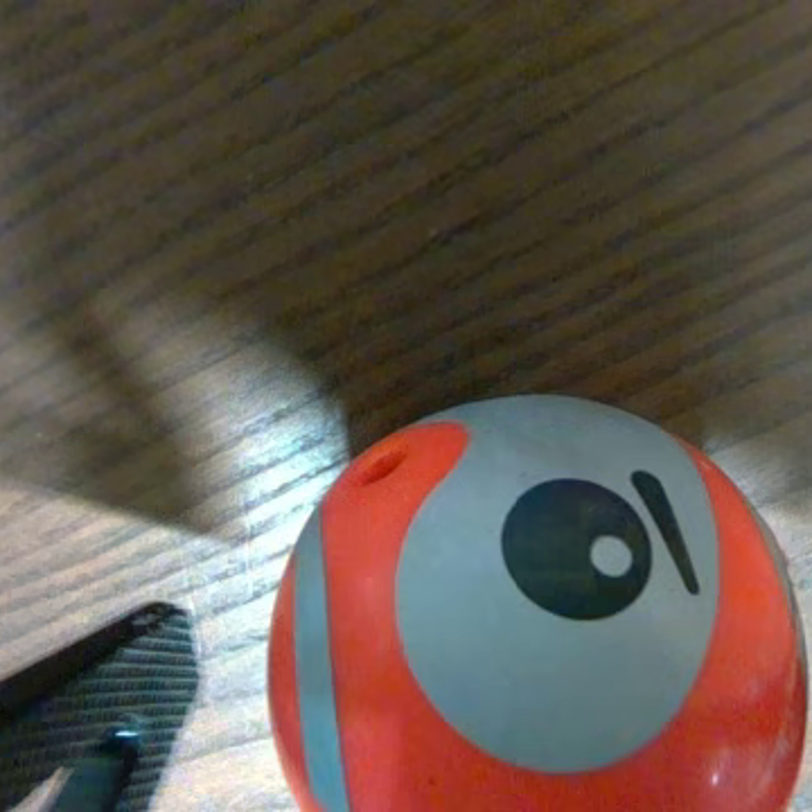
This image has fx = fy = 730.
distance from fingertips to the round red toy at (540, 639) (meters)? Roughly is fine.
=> The round red toy at (540, 639) is 0.03 m away.
